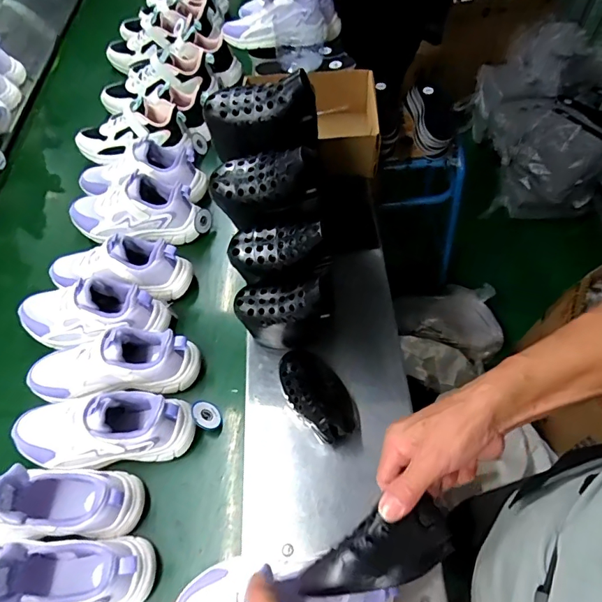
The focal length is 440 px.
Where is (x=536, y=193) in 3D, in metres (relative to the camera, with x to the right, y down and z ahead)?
(0.805, -0.367, 1.495)

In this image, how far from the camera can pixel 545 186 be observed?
1.47 meters

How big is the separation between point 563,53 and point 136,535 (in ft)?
6.00

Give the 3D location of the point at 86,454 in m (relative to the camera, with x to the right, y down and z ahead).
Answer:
(-0.289, 0.206, 0.588)

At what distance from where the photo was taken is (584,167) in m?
1.39

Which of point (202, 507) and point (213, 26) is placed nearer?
point (202, 507)

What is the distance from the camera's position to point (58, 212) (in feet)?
2.88

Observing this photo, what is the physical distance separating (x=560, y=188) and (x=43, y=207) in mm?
1506

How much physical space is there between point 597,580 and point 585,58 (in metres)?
1.77

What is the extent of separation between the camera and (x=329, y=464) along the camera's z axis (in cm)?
57.2

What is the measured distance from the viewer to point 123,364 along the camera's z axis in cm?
60.0

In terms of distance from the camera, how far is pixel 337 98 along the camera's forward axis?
894 mm

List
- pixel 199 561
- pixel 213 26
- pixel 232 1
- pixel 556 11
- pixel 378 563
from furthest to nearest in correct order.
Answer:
pixel 556 11 → pixel 232 1 → pixel 213 26 → pixel 199 561 → pixel 378 563

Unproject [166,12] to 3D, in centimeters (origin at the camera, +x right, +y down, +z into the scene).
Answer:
(-32.7, -70.1, 106.2)

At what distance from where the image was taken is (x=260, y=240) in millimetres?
568

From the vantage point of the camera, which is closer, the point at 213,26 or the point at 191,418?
the point at 191,418

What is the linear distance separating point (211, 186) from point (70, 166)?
0.56 meters

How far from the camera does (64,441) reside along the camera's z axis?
0.59 metres

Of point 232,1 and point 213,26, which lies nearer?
point 213,26

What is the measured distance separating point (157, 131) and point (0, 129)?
0.37 meters

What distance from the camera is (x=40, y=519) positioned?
50.1 centimetres

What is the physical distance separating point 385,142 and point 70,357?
0.80 m

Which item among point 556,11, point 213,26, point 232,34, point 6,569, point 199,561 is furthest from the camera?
point 556,11
